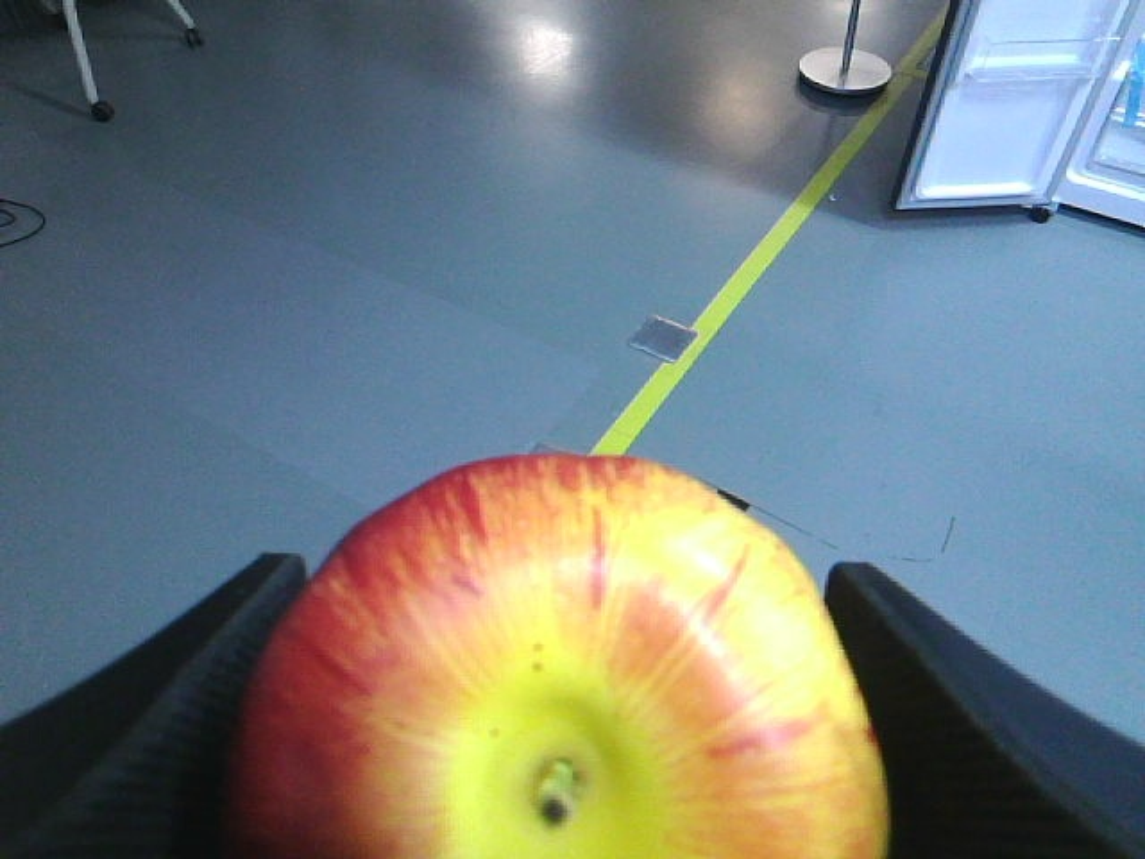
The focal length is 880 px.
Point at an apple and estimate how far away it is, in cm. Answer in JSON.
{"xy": [559, 657], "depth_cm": 8.9}
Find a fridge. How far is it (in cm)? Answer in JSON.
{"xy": [1031, 115], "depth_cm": 198.2}
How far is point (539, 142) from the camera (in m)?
2.495
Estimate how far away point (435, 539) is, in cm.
9.5
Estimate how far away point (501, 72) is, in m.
2.798
